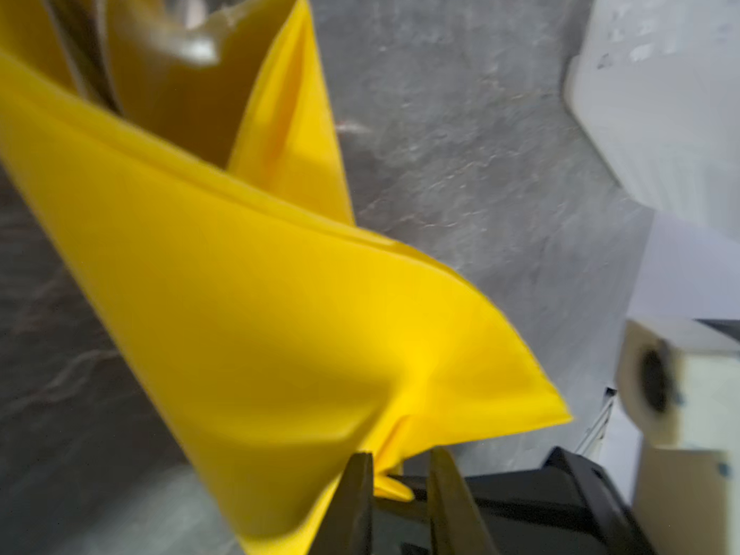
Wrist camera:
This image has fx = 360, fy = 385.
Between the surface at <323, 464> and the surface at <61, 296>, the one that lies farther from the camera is the surface at <323, 464>.
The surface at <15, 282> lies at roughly 2.6 in from the camera.
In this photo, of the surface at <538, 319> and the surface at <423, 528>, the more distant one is the surface at <538, 319>.
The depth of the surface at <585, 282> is 11.6 in.
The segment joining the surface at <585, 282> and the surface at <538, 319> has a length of 3.6 in.
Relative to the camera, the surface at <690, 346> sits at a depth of 3.2 in.
